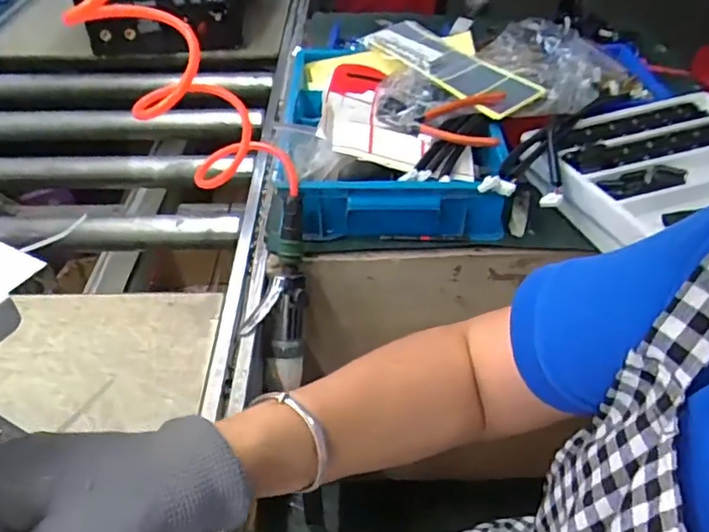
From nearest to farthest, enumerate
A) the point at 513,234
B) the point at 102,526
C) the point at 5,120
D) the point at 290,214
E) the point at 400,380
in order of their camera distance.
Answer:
1. the point at 102,526
2. the point at 400,380
3. the point at 290,214
4. the point at 513,234
5. the point at 5,120

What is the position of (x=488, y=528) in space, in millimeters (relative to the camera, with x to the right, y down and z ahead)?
(138, 270, 598)

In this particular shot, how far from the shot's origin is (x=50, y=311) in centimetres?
64.1

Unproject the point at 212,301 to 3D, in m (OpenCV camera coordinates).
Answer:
(-0.158, 0.040, 0.648)

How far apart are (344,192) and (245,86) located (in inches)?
23.22

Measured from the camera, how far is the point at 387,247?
68.3 centimetres

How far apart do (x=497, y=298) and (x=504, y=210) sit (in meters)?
0.121

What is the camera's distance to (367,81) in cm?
78.0

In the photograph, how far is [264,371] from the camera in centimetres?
65.9

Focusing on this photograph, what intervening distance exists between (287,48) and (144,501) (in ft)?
3.656

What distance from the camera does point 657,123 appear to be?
0.774 metres

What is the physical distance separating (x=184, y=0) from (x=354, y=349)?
75.6cm

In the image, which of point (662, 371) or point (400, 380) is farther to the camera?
point (400, 380)

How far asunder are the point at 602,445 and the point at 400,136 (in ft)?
1.583

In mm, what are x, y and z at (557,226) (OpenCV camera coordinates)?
(246, -48, 706)

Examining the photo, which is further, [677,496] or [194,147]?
[194,147]

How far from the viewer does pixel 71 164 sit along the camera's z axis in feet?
2.907

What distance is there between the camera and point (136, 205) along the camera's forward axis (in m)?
1.248

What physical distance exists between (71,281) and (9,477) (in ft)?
3.546

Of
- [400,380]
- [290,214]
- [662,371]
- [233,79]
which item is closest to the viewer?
[662,371]

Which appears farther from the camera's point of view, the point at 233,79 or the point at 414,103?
the point at 233,79

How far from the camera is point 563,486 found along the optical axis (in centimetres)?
34.5

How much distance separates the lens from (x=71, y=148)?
1.044 metres
